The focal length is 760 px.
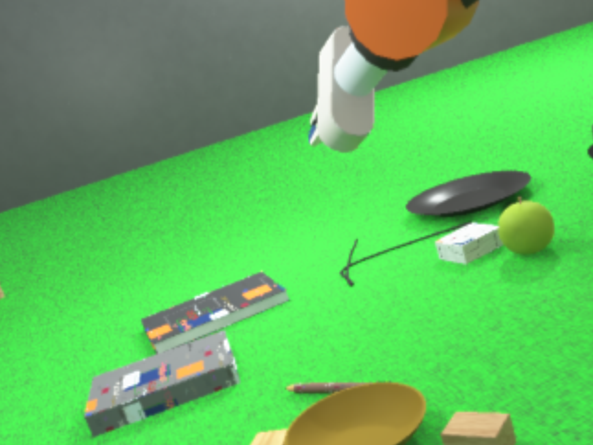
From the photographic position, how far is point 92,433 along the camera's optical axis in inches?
37.63

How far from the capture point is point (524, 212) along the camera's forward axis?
1061 mm

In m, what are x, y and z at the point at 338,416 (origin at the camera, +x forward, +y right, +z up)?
(0.789, 0.045, -0.202)

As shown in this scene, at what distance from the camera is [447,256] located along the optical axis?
116.9 cm

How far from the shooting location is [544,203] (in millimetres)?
1303

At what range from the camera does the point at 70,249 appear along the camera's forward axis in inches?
86.73

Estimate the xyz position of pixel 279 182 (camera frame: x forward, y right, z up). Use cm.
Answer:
(223.5, -4.4, 11.2)

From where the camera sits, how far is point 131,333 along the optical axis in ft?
4.29

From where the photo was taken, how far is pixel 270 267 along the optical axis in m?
1.43

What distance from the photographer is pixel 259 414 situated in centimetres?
87.5

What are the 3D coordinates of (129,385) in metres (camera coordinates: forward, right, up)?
(1.005, -0.214, -0.211)

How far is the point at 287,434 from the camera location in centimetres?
75.0
